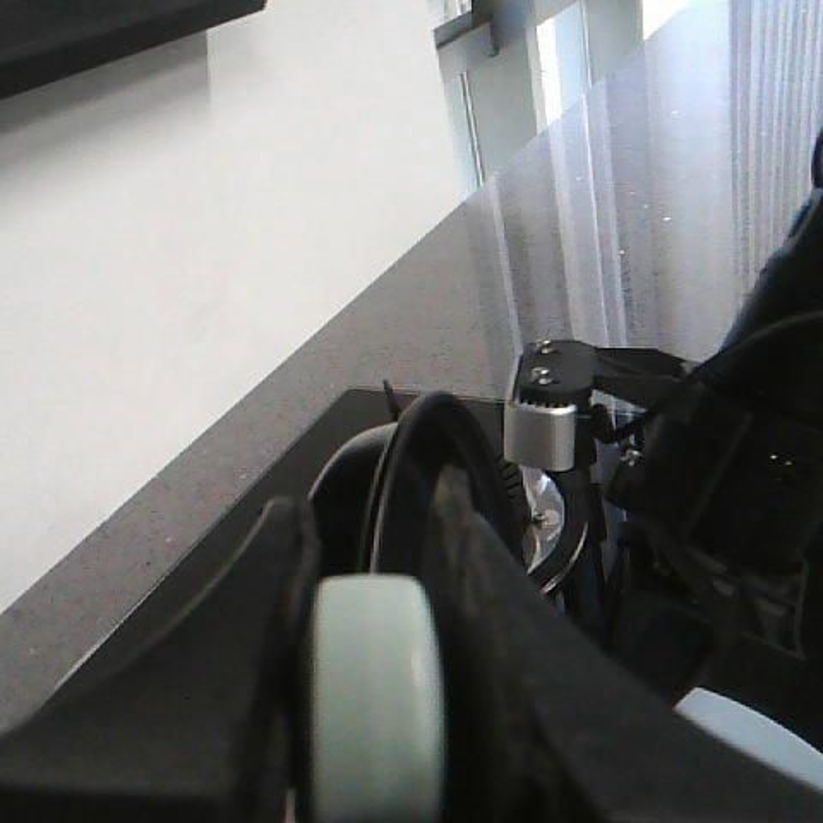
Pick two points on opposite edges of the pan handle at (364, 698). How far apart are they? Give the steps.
Physical span ≈ 1.4 cm
Edges: (309, 698), (444, 698)
Span in pixels = 444 - 309 = 135 px
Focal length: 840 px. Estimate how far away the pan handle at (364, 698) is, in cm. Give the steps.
Depth = focal length × physical span / span in pixels = 840 × 1.4 / 135 = 8.7 cm
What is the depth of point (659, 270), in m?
0.826
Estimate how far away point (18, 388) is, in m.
0.563
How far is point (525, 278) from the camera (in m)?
0.879
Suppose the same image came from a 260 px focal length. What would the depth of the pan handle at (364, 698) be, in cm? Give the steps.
Depth = focal length × physical span / span in pixels = 260 × 1.4 / 135 = 2.7 cm
